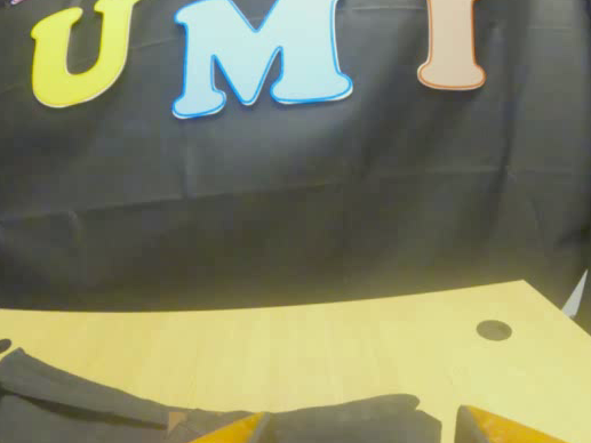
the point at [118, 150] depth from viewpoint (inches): 26
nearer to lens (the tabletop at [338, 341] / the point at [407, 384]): point at [407, 384]
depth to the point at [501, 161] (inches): 25
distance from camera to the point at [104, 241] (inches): 27
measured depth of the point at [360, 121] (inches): 25
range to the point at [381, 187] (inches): 26
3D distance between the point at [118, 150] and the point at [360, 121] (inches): 19
